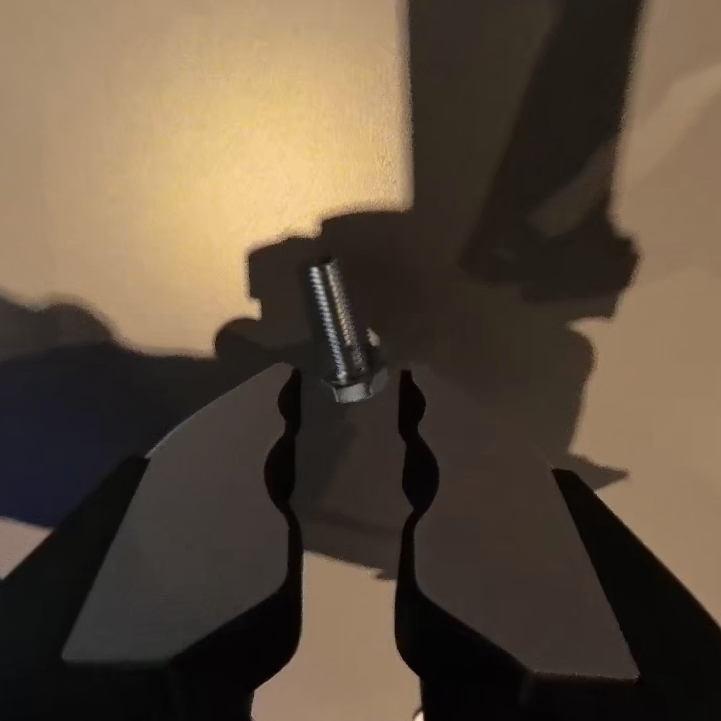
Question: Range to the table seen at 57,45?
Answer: about 12.5 centimetres

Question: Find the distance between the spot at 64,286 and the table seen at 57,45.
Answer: about 5.8 centimetres

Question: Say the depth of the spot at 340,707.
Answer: about 24.5 centimetres

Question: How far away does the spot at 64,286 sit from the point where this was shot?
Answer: about 15.1 centimetres

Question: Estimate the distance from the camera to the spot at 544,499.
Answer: about 8.8 centimetres

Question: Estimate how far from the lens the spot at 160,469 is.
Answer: about 8.9 centimetres

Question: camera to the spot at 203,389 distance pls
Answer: about 16.5 centimetres

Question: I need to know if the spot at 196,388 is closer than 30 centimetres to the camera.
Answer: yep

